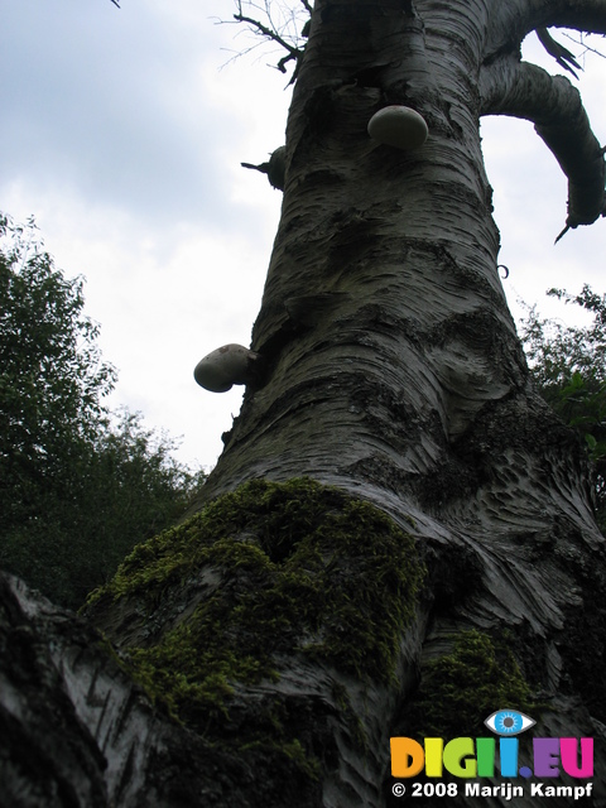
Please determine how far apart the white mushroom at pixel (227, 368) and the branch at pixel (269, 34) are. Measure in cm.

approximately 204.9 cm

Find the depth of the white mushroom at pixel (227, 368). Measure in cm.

approximately 193.6 cm

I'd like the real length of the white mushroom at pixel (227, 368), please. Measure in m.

approximately 0.123 m

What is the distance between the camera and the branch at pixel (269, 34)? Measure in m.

approximately 3.622 m

